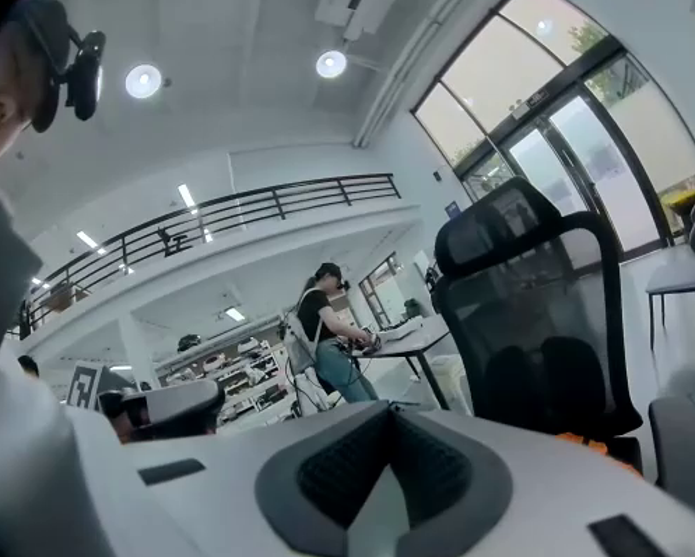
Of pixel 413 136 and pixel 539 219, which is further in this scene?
pixel 413 136

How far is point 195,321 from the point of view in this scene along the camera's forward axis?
14.207 ft

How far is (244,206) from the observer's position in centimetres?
353.9

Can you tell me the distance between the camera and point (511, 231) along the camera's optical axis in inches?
17.09

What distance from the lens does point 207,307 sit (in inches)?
167.82

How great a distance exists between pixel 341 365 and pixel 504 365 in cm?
105.2

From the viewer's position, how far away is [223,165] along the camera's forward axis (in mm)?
3771

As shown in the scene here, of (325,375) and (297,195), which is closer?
(325,375)

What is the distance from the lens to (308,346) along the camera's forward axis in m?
1.348

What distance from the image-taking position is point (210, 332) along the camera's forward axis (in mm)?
4511

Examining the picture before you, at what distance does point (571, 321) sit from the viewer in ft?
1.016

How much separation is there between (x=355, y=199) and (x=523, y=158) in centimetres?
308.3

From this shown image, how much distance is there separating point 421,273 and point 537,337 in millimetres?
4116

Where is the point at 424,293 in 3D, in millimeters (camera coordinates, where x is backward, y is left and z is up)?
(-4393, -1674, -309)

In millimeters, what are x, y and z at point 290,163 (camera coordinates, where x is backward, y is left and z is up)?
(-4186, 1238, 2383)

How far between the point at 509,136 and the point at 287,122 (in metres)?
4.471

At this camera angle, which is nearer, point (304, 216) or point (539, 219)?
point (539, 219)
